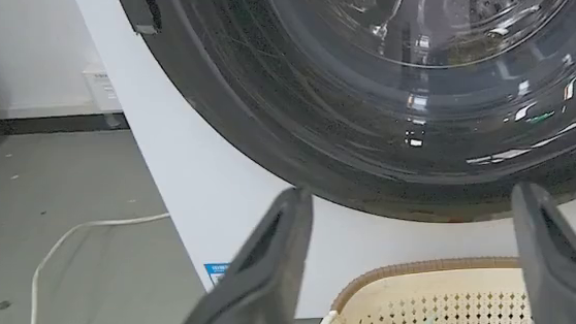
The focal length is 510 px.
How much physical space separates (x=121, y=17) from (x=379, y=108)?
22.3cm

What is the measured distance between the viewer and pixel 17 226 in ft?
3.440

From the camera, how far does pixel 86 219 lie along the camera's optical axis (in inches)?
40.04

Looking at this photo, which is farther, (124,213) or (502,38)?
(124,213)

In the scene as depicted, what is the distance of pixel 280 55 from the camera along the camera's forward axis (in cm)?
44.1

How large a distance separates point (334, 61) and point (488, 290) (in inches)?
11.95

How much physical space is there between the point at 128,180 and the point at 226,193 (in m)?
0.586

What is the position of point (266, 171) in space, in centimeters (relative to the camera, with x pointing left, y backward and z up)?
(2.0, -52.5, -1.0)

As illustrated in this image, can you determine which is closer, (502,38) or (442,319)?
(502,38)

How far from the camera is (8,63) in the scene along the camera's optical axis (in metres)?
1.221

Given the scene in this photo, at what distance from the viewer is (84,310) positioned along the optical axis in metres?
0.831

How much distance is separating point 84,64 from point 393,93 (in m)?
0.887

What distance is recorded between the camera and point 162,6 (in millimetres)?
412

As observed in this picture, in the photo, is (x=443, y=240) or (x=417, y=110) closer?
(x=417, y=110)

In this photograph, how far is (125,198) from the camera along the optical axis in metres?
1.043

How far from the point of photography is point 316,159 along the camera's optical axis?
45.5 centimetres

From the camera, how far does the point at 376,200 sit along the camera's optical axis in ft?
1.524

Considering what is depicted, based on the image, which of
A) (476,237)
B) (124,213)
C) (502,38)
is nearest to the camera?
(502,38)

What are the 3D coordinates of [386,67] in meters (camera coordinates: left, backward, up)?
(-0.091, -0.473, 0.089)

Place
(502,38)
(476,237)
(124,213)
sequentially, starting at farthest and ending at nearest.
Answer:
(124,213) → (476,237) → (502,38)

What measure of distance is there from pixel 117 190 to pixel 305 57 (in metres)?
0.717

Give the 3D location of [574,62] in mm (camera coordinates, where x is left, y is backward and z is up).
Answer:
(-245, -396, 89)

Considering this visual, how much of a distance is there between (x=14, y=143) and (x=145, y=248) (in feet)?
1.944
